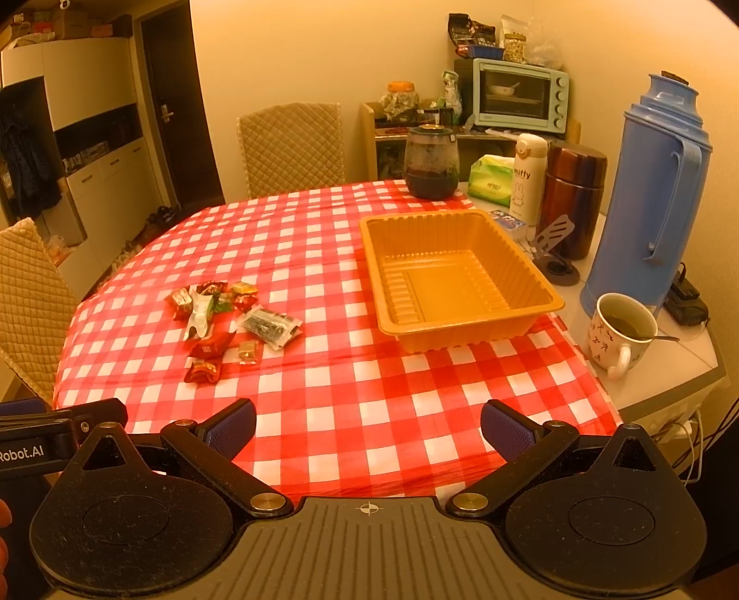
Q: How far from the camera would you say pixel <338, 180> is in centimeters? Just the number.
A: 136.6
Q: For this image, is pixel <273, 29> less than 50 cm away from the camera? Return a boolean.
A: False
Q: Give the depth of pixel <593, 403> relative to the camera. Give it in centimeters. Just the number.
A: 31.6
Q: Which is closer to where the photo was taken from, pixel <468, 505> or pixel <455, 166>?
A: pixel <468, 505>
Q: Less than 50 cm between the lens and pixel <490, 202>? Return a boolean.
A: False
